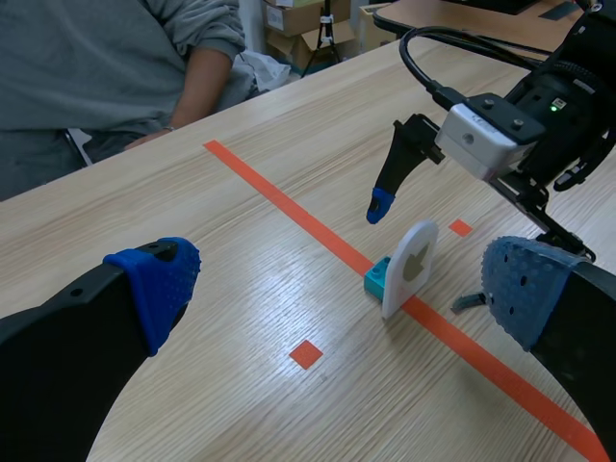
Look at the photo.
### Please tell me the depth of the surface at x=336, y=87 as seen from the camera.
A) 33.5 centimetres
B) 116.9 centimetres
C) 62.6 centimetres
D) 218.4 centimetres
C

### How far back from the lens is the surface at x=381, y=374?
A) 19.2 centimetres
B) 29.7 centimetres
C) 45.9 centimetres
B

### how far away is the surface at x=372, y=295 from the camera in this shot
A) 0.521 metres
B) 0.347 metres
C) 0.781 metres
B

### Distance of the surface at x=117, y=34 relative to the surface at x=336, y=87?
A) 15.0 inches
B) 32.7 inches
A

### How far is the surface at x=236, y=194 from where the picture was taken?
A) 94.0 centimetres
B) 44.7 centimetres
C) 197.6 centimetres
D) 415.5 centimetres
B

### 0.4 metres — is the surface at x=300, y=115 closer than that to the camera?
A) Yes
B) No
B

